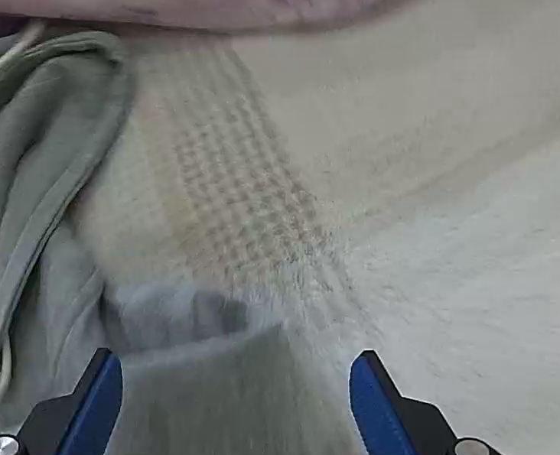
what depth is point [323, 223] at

~25.2 cm.

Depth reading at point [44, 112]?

~30.4 cm.

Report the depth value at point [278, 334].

~24.1 cm.

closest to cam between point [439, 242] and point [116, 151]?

Point [439, 242].

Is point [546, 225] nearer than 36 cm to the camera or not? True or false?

True.

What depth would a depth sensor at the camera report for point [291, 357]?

~23.8 cm.

